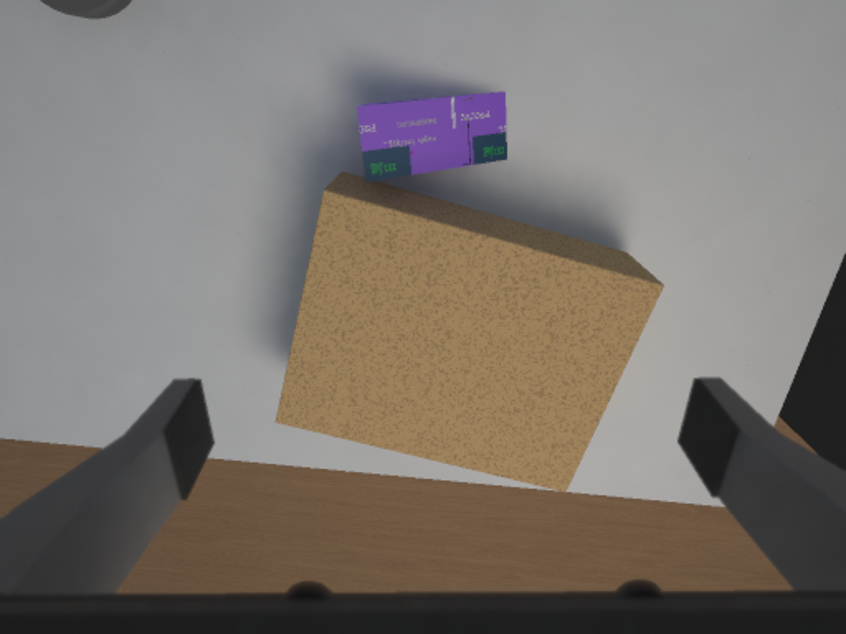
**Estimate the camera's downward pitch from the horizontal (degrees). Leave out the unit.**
67

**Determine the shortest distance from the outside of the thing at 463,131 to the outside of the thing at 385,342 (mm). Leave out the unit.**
8

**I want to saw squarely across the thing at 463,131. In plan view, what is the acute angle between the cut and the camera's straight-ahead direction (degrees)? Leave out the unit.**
5

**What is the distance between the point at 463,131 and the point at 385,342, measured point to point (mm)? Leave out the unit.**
175

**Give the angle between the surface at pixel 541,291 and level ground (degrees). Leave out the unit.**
0

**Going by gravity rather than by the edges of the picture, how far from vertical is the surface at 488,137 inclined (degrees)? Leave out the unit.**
62

